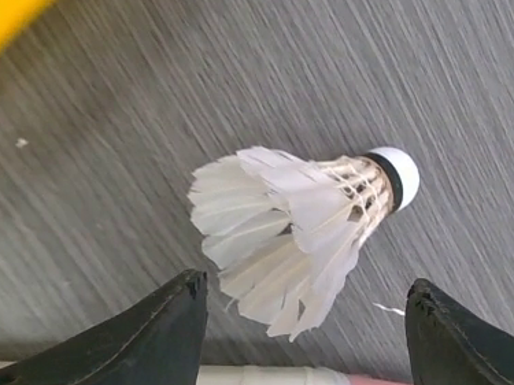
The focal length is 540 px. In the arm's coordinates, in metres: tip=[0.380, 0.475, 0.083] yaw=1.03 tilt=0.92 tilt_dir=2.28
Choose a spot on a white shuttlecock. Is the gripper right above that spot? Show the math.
White shuttlecock: pixel (258, 225)
Where the gripper would land: (244, 264)
Offset right in the image ≈ 0.005 m
Offset up in the image ≈ 0.016 m
Image right, in the arm's axes = (cos(yaw), sin(yaw)) = (cos(1.03), sin(1.03)) = (0.515, 0.857)
Image up, in the arm's axes = (-sin(yaw), cos(yaw)) = (-0.857, 0.515)
Move = offset right · image right + offset up · image up = 0.005 · (0.515, 0.857) + 0.016 · (-0.857, 0.515) = (-0.011, 0.013) m
Target = tip + move = (0.380, 0.475) + (-0.011, 0.013) = (0.369, 0.488) m
Distance to move = √((-0.011)² + 0.013²) = 0.017 m
Lined up (within 0.02 m)? 0.017 < 0.02, so yes
